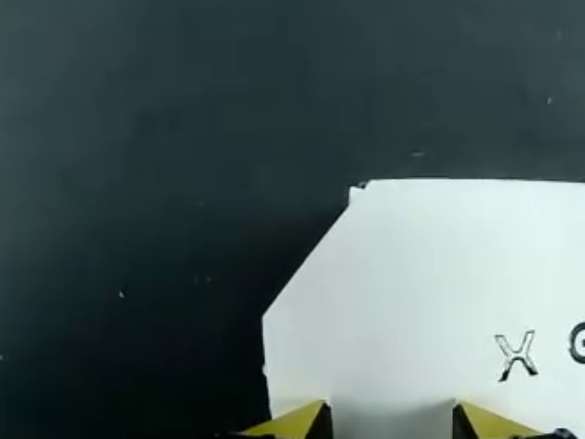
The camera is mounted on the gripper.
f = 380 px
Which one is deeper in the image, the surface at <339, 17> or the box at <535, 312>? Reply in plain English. That's the surface at <339, 17>.
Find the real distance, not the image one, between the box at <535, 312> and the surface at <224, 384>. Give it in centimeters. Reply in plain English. Approximately 12.2 centimeters.
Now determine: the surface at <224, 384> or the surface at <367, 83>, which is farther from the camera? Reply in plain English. the surface at <367, 83>
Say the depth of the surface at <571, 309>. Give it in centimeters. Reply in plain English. 9.5 centimeters from the camera.
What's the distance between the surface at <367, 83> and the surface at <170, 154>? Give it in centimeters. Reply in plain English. Somewhere around 9.9 centimeters.
